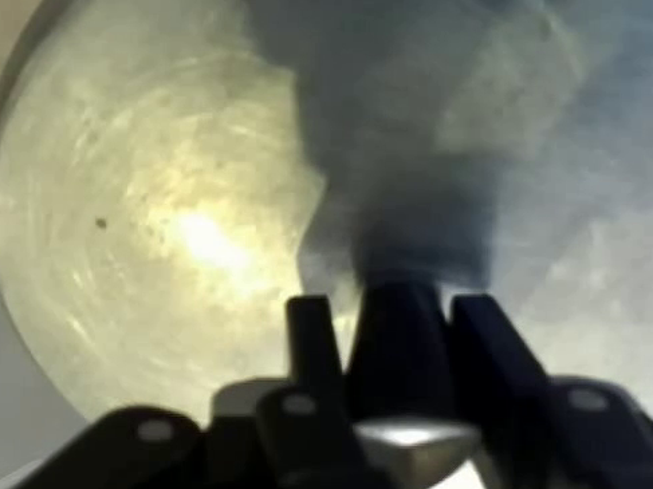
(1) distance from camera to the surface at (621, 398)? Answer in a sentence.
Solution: The depth is 13.5 cm.
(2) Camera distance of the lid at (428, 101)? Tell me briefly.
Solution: Roughly 15.0 cm.
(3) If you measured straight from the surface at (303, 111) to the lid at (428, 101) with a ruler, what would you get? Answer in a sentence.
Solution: It's about 1.9 cm.
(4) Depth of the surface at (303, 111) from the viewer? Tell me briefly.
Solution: 15.2 cm from the camera.
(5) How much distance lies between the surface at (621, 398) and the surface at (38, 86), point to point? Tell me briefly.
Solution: Roughly 9.6 cm in a straight line.
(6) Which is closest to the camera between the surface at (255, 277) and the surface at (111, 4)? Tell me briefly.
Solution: Should be the surface at (111, 4).
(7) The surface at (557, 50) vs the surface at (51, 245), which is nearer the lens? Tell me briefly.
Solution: The surface at (557, 50), I think.
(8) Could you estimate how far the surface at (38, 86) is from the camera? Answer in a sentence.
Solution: It's roughly 15.0 cm from the lens.
